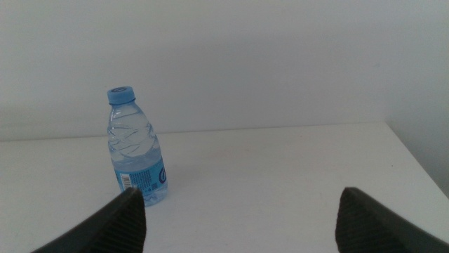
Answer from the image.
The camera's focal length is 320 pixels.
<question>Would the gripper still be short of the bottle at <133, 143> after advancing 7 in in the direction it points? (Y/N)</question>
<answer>Y.</answer>
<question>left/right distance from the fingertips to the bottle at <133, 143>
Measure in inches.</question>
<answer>left: 5</answer>
